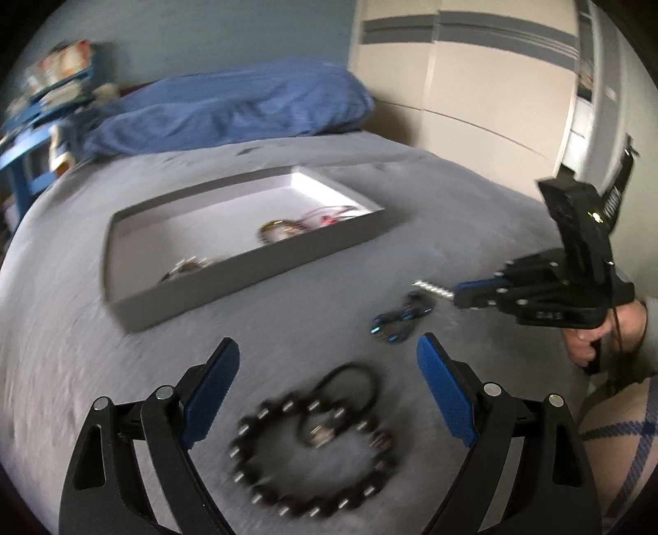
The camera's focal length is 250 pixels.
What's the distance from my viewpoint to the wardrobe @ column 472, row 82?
It's 91.8 centimetres away.

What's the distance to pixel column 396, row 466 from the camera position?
The camera is 10.7 centimetres from pixel column 396, row 466.

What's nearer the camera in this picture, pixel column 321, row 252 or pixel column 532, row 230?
Pixel column 321, row 252 is closer to the camera.

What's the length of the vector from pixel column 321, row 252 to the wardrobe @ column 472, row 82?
They're about 143.9 centimetres apart.

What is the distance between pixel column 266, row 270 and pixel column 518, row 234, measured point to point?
I'd say 44.2 centimetres.

